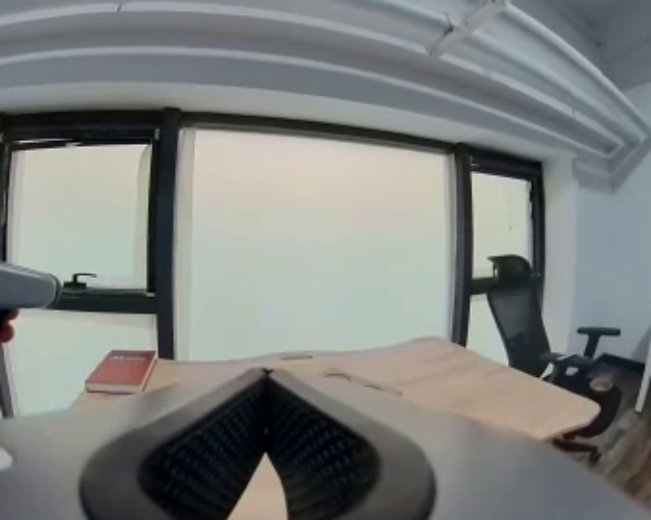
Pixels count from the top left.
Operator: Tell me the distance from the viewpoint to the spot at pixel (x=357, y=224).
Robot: 1.57m
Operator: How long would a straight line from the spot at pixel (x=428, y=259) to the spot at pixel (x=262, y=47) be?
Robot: 1.44m
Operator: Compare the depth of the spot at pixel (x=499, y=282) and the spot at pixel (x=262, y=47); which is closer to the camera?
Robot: the spot at pixel (x=262, y=47)
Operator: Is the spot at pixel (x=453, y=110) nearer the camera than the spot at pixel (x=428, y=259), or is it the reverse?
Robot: the spot at pixel (x=453, y=110)
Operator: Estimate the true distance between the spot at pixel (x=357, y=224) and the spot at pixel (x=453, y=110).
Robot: 0.77m
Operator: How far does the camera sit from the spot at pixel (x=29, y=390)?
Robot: 0.96m
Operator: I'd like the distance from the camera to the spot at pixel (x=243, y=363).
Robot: 1.01m
